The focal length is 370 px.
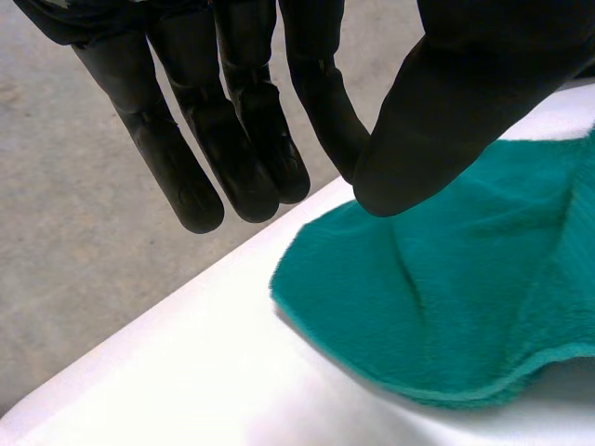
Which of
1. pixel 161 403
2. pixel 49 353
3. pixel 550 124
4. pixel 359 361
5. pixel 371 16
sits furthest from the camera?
pixel 371 16

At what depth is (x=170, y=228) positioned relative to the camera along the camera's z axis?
26.41 inches

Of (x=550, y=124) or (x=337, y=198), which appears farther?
(x=337, y=198)

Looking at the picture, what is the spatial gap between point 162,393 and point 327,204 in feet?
1.395

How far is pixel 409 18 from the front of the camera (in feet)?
2.754

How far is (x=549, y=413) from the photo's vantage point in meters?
0.189

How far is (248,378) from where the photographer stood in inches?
13.05

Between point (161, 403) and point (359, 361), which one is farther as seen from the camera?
point (161, 403)

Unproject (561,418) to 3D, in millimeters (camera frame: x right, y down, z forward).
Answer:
(134, 98, 184)

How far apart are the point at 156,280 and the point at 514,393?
60.6 cm

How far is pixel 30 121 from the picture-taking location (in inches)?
22.29

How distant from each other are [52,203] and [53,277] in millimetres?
124

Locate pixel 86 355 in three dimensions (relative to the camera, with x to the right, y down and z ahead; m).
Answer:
(-0.364, 0.223, 0.623)

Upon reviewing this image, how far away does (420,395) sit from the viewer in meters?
0.225

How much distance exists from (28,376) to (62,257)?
0.206m

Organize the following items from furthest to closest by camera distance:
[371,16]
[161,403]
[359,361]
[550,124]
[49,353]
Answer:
[371,16] > [49,353] > [550,124] > [161,403] > [359,361]

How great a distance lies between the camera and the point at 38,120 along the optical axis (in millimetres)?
570

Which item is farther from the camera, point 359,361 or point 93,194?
point 93,194

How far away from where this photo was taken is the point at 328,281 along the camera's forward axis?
37.3 cm

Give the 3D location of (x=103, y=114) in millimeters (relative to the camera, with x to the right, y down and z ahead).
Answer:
(-326, -187, 606)

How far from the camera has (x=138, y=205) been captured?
25.40 inches

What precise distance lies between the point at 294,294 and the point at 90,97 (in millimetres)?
492

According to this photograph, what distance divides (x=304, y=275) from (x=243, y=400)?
141 mm
